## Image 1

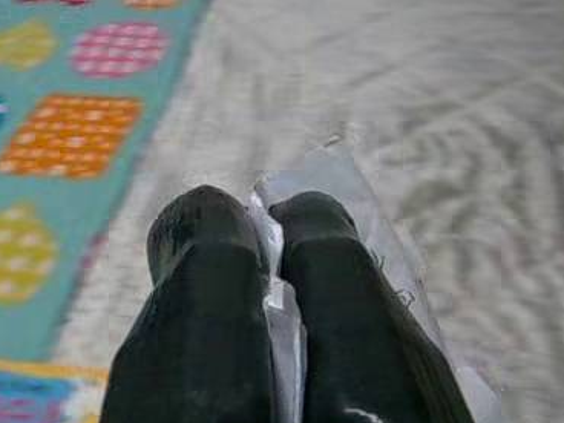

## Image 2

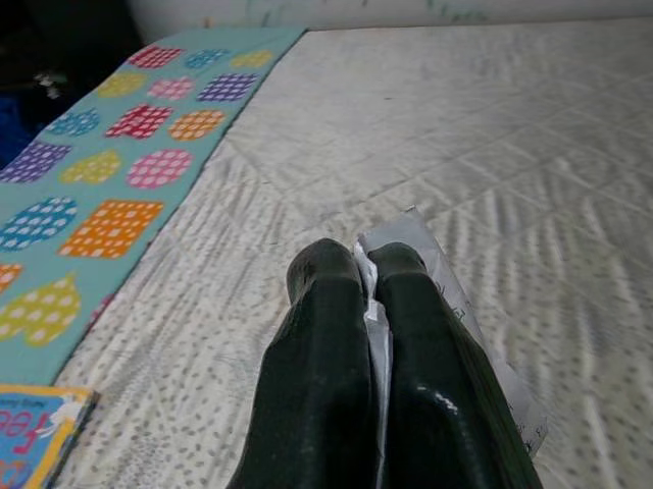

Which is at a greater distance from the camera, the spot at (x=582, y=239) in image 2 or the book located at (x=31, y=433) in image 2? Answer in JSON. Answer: {"value": "spot at (x=582, y=239) in image 2"}
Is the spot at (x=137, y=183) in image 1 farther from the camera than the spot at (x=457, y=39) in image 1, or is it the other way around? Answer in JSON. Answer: {"value": "spot at (x=457, y=39) in image 1"}
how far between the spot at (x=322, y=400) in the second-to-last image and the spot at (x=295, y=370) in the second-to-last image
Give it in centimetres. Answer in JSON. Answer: {"value_cm": 0.4}
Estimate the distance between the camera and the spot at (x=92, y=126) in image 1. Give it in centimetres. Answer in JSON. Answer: {"value_cm": 68.2}
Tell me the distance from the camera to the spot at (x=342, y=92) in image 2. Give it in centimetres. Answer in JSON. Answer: {"value_cm": 94.3}
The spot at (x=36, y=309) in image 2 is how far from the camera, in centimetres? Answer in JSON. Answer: {"value_cm": 59.3}
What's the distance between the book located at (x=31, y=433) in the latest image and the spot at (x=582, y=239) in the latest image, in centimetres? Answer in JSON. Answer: {"value_cm": 71.0}
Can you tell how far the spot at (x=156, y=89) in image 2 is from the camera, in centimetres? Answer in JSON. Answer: {"value_cm": 105.9}
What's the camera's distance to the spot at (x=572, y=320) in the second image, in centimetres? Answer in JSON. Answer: {"value_cm": 47.5}
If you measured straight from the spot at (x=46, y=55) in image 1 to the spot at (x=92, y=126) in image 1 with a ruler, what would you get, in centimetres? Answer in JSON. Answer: {"value_cm": 17.1}
